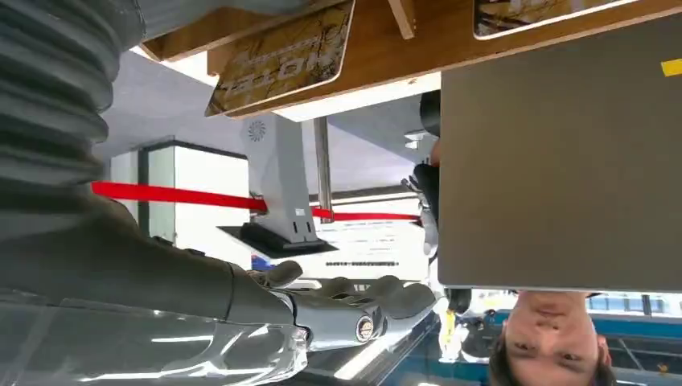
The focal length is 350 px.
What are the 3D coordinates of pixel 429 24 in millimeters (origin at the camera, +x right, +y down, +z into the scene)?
(34, -66, 134)

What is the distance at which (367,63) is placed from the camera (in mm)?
147

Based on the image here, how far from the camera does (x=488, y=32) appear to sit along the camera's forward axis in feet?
0.292

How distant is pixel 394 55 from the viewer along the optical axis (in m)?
0.141

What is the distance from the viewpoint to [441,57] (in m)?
0.130

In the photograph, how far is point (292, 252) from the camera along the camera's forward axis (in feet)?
4.313

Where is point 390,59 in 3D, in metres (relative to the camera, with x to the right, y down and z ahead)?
(0.020, -0.055, 0.142)

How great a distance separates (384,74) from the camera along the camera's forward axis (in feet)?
0.467

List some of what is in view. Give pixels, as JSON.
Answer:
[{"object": "gold-printed card", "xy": [281, 53]}]

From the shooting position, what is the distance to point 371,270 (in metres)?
6.900

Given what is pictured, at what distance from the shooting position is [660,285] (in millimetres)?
179
